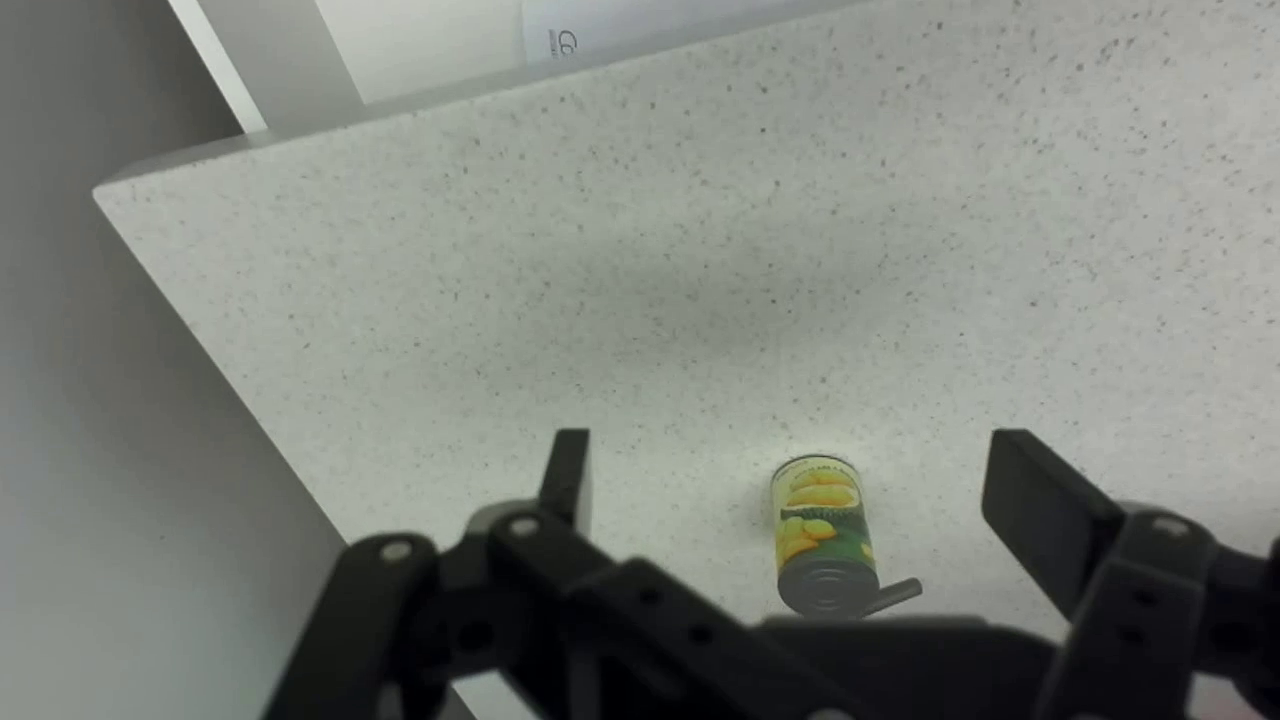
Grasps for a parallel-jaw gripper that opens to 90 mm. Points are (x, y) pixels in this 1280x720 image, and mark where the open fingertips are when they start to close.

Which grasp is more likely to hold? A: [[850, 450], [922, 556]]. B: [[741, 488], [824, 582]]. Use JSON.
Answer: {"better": "B", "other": "slips"}

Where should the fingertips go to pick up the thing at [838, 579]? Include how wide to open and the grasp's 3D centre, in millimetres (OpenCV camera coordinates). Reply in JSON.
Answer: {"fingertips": [[753, 549], [897, 517]], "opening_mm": 68, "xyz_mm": [83, 79, 336]}

